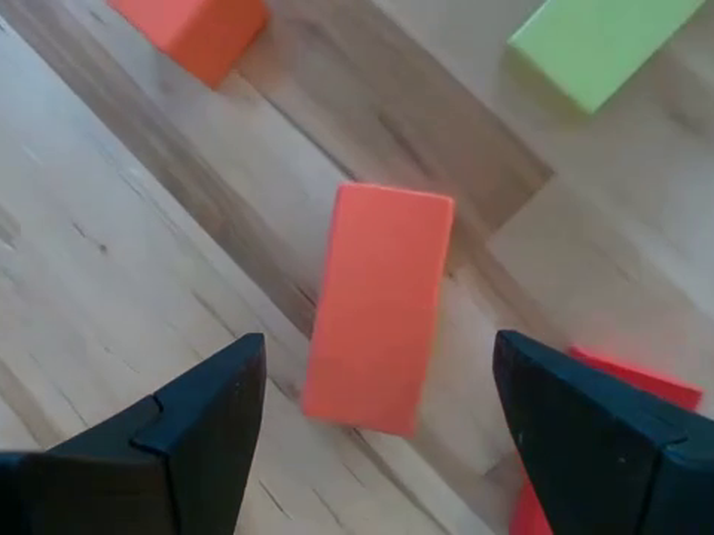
1. A tray lid slides in from the camera's right side. Which is hidden last: the yellow-green block located at (598, 46) or the orange-red bar located at (378, 306)?
the orange-red bar
2. Tallying items from right to left across the image, does the orange-red bar located at (378, 306) get tallied before the yellow-green block located at (598, 46)?
no
